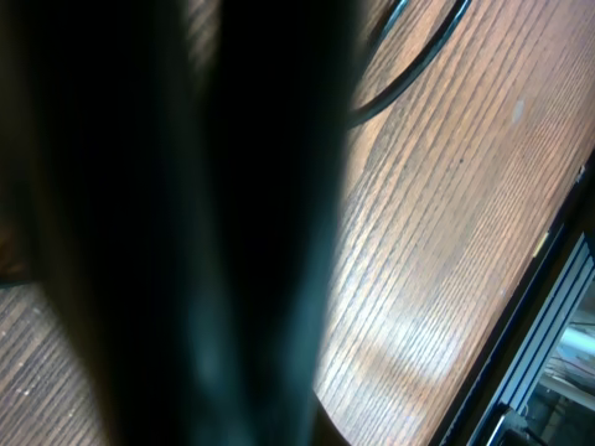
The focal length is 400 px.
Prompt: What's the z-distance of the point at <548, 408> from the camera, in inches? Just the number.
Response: 87.1

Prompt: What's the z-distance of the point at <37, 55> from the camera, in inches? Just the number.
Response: 3.7

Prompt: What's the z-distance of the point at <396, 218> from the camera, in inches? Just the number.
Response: 7.6

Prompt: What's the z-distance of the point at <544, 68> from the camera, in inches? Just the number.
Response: 9.6

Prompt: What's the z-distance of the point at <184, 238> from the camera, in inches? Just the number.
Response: 4.7

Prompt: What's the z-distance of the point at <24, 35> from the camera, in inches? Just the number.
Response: 3.6

